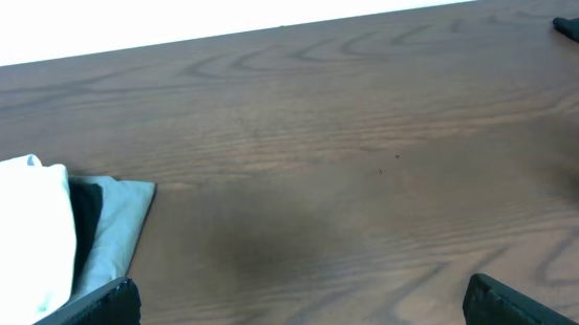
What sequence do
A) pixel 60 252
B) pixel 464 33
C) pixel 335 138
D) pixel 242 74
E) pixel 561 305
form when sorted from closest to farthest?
pixel 60 252 → pixel 561 305 → pixel 335 138 → pixel 242 74 → pixel 464 33

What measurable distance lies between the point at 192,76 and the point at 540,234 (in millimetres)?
579

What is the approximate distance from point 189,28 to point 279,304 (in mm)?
536

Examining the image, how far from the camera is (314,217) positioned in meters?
0.439

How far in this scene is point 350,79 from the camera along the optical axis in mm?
598

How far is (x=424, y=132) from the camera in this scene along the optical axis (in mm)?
522

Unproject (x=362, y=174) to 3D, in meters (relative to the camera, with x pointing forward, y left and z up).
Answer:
(0.478, -0.102, -0.017)

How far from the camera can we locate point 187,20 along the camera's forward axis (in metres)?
0.649

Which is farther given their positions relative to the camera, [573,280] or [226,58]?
[226,58]

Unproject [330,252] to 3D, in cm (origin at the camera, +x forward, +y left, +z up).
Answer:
(41.0, -5.0, -10.9)

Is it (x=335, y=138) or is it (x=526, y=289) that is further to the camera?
(x=335, y=138)

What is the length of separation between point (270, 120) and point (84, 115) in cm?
30.2

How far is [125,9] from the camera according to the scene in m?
0.610

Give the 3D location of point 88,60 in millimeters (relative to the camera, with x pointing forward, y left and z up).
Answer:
(642, 374, 190)

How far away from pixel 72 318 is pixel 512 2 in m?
0.943

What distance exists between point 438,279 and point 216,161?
0.328 meters

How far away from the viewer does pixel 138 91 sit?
1.926 ft

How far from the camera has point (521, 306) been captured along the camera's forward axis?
7.1cm

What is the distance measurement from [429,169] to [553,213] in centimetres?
16.5

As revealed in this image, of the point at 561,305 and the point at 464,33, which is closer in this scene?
the point at 561,305

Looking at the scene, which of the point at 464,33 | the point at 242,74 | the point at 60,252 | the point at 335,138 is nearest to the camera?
the point at 60,252

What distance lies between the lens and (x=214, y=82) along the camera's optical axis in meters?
0.599

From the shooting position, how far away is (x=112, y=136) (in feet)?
1.729
